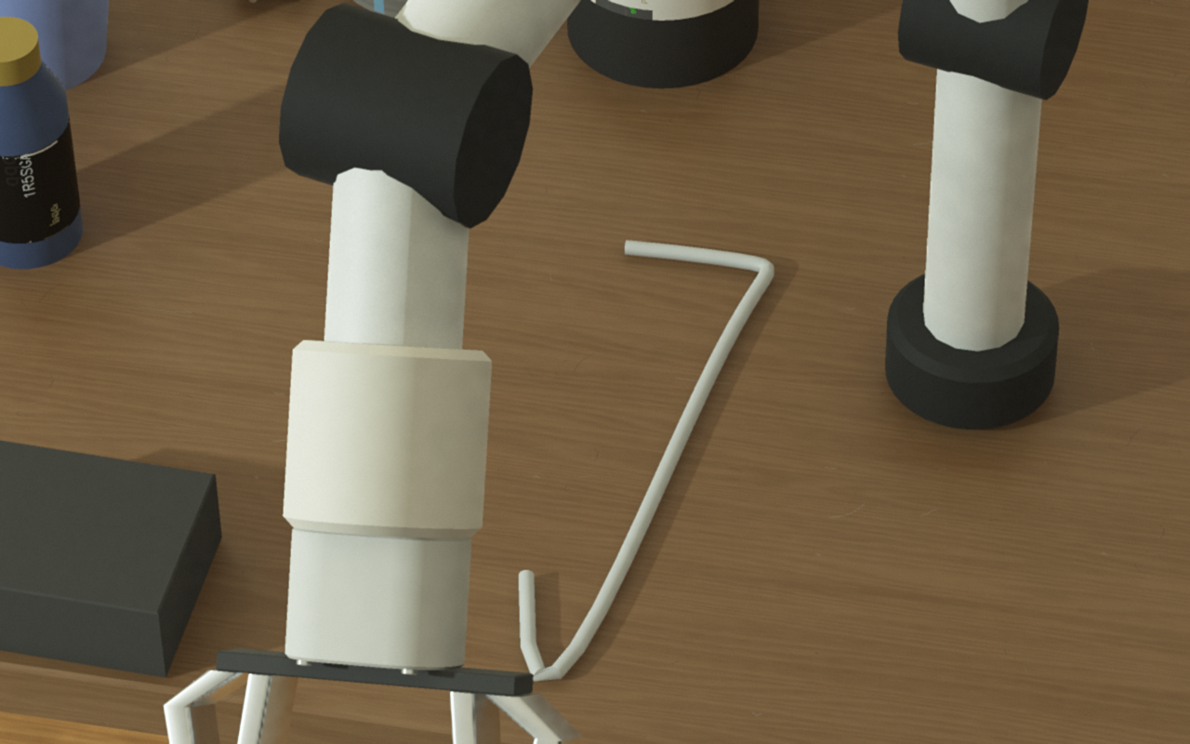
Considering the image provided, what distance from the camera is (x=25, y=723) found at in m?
2.944

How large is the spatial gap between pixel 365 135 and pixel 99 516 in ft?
1.518

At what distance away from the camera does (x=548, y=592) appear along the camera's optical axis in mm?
1737

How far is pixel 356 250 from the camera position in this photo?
4.261 feet

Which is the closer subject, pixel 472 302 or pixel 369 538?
pixel 369 538

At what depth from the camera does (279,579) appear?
174.4 centimetres

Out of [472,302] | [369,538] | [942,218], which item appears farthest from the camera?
[472,302]

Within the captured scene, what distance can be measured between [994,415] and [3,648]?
1.367ft

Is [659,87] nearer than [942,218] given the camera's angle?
No

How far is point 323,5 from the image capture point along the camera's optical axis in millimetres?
2005

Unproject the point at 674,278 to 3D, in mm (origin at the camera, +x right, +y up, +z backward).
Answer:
(34, 40, -1869)

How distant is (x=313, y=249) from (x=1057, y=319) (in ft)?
1.072

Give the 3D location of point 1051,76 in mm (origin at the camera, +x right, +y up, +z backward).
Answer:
(177, 114, -1678)

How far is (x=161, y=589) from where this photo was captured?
168.9 centimetres

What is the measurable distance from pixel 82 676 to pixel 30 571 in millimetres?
48

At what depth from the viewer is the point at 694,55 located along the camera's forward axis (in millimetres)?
1949

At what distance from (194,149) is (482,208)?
637mm

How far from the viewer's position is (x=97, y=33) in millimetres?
1955

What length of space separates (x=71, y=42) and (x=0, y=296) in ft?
0.459

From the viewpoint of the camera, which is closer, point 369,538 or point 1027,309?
point 369,538

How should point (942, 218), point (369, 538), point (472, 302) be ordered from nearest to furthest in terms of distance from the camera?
point (369, 538) → point (942, 218) → point (472, 302)

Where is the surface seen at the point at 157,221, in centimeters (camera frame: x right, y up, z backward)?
(-19.2, 6.6, -189.9)

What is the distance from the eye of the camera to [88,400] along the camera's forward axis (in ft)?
5.968
